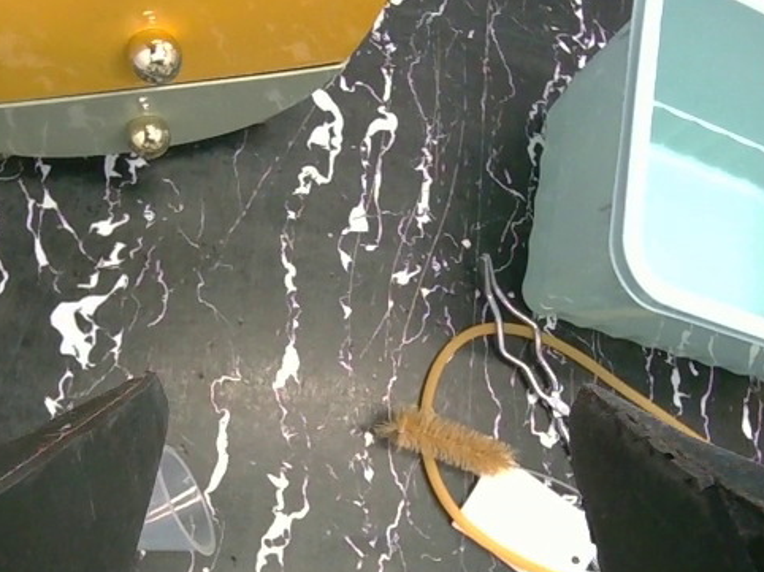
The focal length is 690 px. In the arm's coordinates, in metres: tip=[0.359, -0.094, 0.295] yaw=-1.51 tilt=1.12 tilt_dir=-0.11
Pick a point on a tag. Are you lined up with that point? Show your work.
Tag: pixel (512, 507)
Going straight down, the gripper lands at: (209, 442)
Error right in the image ≈ 0.199 m
Error up in the image ≈ -0.040 m
Image right, in the arm's axes = (cos(yaw), sin(yaw)) = (cos(-1.51), sin(-1.51)) = (0.061, -0.998)
Image up, in the arm's axes = (-sin(yaw), cos(yaw)) = (0.998, 0.061)
Move = error right × image right + error up × image up = 0.199 × (0.061, -0.998) + (-0.040) × (0.998, 0.061) = (-0.028, -0.201) m
Goal = tip + move = (0.359, -0.094) + (-0.028, -0.201) = (0.331, -0.295) m
Distance to move = √((-0.028)² + (-0.201)²) = 0.203 m
Lined up (within 0.02 m)? 0.203 ≥ 0.02, so no
